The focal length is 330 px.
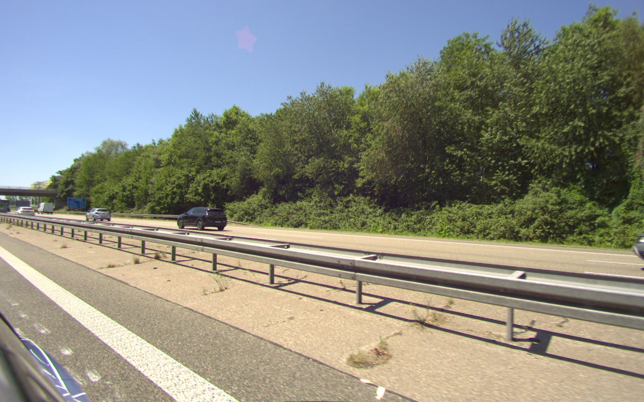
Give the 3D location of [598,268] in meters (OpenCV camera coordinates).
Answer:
(7.80, 1.86, 9.29)

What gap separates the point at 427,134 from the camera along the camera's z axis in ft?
98.1

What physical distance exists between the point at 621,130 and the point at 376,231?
17.7m

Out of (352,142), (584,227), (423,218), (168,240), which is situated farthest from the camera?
(352,142)

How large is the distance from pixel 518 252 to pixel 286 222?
1077 inches

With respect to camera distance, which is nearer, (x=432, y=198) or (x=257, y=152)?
(x=432, y=198)

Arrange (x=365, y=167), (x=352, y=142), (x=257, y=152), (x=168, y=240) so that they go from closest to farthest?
(x=168, y=240) < (x=365, y=167) < (x=352, y=142) < (x=257, y=152)

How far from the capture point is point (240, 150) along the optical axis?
49.1 meters

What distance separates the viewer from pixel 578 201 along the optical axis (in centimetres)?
2136

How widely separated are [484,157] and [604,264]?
59.7 feet

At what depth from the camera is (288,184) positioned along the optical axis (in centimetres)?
4255

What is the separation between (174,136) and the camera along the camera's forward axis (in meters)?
64.6

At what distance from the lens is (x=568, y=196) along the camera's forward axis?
2170cm

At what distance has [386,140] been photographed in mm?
30813

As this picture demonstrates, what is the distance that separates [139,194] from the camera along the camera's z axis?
63.7m

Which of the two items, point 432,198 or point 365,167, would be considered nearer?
point 432,198

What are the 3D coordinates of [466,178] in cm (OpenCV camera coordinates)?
(1241, -175, 2778)

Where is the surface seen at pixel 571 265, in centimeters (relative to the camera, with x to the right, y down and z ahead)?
(754, 189, 991)

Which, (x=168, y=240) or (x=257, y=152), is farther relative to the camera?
(x=257, y=152)

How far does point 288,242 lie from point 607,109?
70.6 ft

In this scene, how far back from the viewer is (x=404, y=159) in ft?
108

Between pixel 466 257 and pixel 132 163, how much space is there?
83.0 m

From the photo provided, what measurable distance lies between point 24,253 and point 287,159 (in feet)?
110
